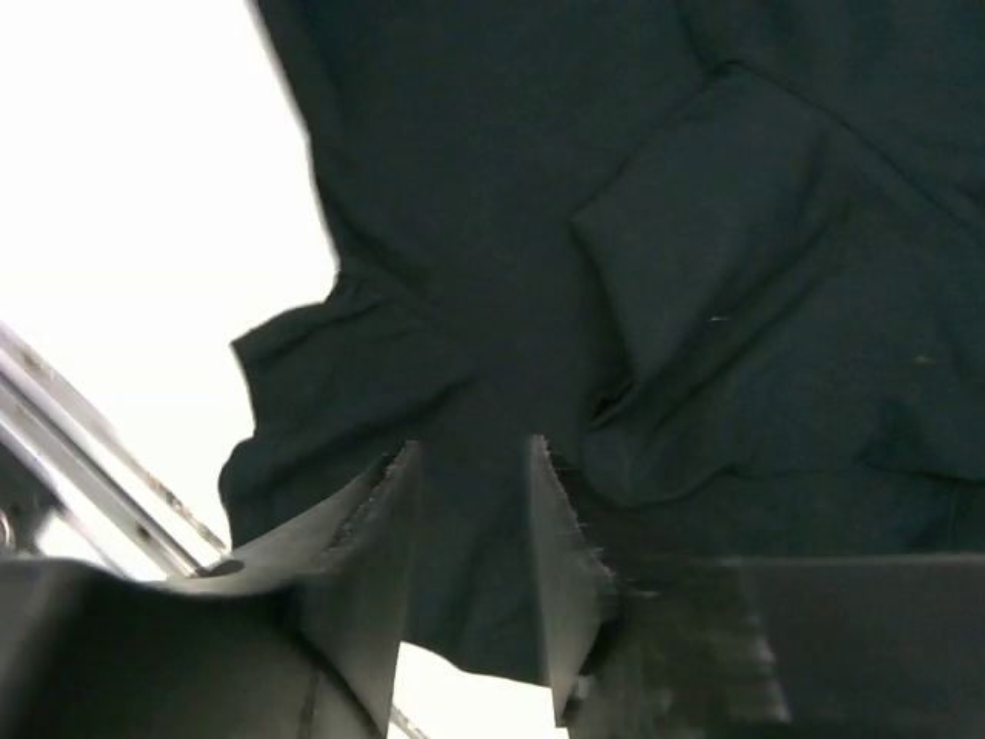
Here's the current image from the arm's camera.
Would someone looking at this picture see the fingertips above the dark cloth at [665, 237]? No.
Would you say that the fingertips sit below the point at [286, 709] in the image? No.
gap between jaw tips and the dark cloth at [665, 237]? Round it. Close to 14 cm.
